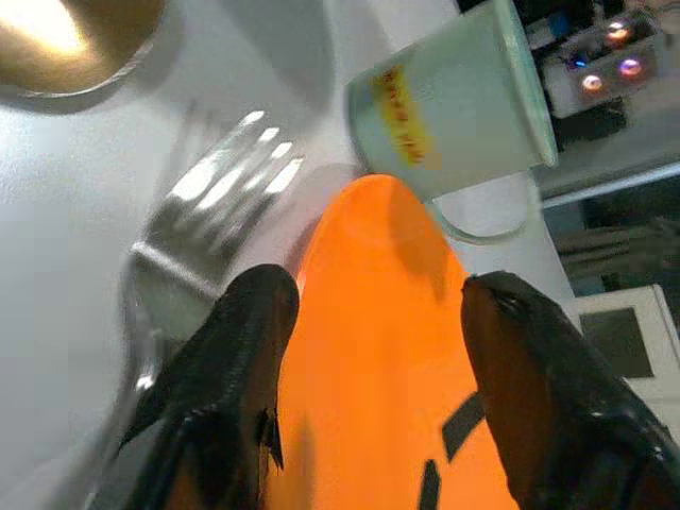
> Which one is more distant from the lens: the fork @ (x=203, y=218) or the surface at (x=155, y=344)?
fork @ (x=203, y=218)
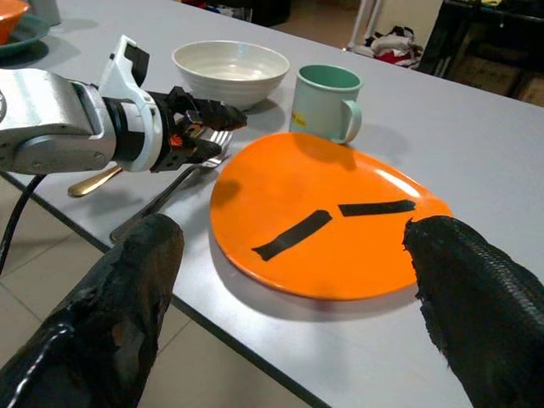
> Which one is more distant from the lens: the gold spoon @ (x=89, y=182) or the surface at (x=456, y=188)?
surface at (x=456, y=188)
